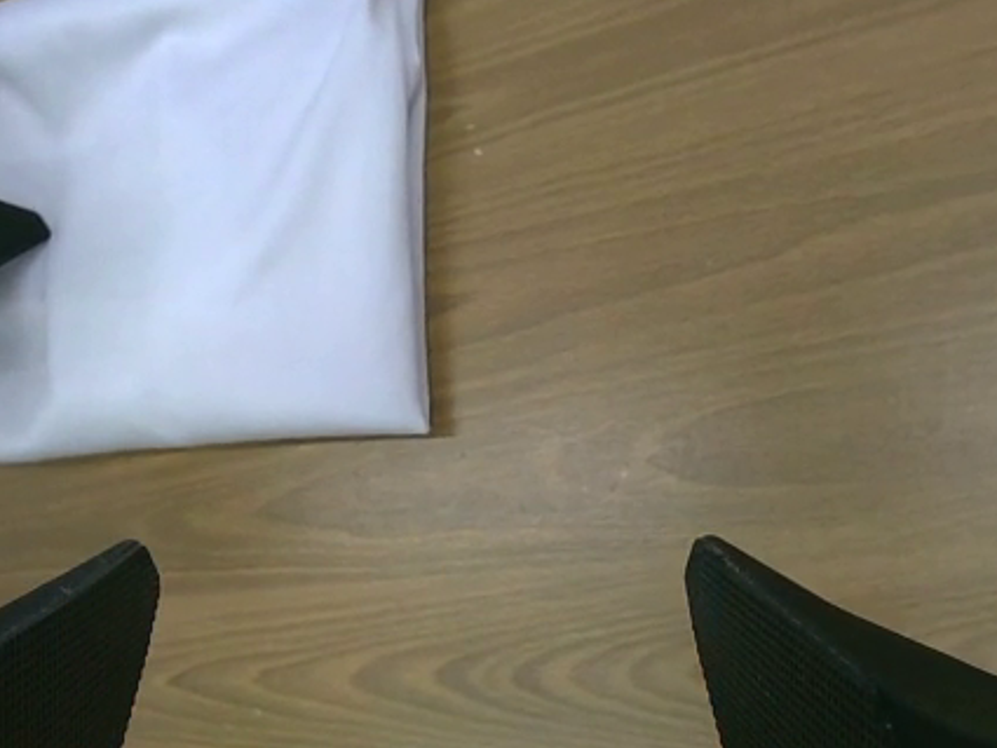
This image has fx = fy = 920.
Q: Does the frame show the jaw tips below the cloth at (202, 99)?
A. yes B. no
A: A.
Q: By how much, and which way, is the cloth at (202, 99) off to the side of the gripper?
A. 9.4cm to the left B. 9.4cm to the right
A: A.
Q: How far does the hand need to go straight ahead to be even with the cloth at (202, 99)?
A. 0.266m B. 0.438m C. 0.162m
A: A.
